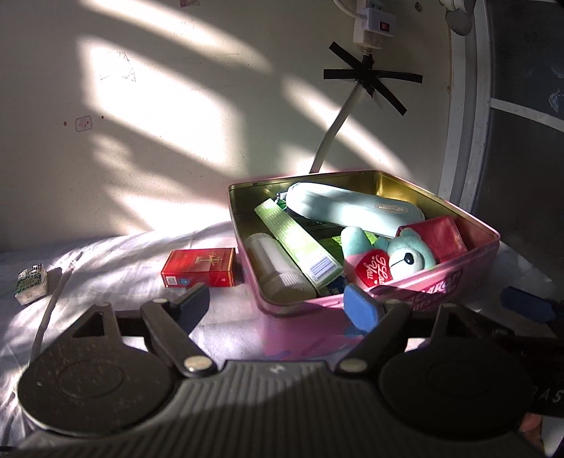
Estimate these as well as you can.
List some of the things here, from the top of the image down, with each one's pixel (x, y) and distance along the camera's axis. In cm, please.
1. white power adapter: [377, 21]; 30.7 cm
2. dark red pouch: [441, 234]; 30.9 cm
3. teal teddy bear: [408, 254]; 22.6 cm
4. red cardboard box: [212, 267]; 30.6 cm
5. small white green package: [320, 268]; 24.7 cm
6. white plastic bottle: [281, 280]; 23.3 cm
7. pink metal tin box: [318, 327]; 19.5 cm

